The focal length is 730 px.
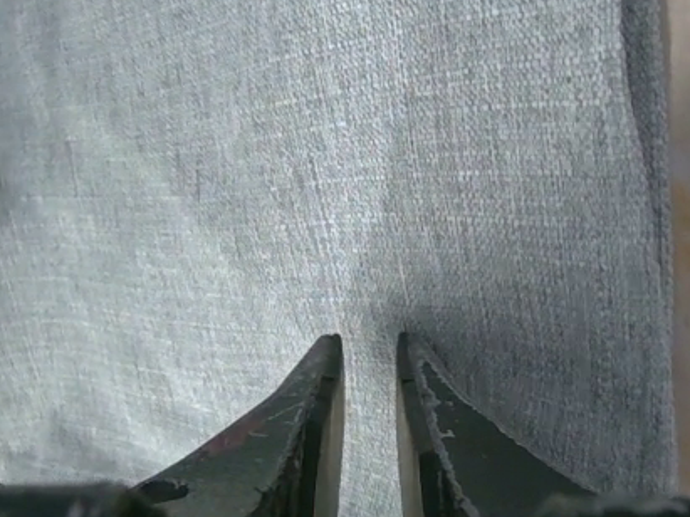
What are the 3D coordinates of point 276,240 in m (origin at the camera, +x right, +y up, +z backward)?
(-0.015, 0.004, -0.164)

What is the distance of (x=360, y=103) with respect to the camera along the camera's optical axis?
140 mm

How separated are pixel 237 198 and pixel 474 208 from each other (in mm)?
61

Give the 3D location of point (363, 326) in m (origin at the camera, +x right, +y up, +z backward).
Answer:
(0.004, -0.014, -0.156)

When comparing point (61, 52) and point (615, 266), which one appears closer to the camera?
point (615, 266)

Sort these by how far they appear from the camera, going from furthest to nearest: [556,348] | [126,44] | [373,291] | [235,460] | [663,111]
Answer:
1. [126,44]
2. [373,291]
3. [556,348]
4. [663,111]
5. [235,460]

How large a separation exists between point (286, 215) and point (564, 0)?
2.95 inches

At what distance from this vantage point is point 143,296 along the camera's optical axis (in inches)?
8.10

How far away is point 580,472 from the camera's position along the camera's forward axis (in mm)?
130

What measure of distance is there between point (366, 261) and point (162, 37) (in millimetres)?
72

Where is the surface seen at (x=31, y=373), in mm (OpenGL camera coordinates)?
(-107, -39, -254)

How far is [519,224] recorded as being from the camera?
4.91 inches

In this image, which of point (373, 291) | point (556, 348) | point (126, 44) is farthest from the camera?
point (126, 44)

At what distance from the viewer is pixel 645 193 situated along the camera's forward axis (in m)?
0.110

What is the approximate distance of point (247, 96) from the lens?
0.157 metres

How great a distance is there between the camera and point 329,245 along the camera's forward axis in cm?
15.5

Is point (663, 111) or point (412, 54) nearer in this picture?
point (663, 111)

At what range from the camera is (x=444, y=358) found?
0.472ft

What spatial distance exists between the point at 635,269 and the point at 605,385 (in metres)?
0.022

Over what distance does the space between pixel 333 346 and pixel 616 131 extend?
2.45 inches

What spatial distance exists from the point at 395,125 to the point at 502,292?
0.121 feet

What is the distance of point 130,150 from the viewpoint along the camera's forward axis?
0.617 feet

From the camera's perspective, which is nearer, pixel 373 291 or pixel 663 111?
pixel 663 111
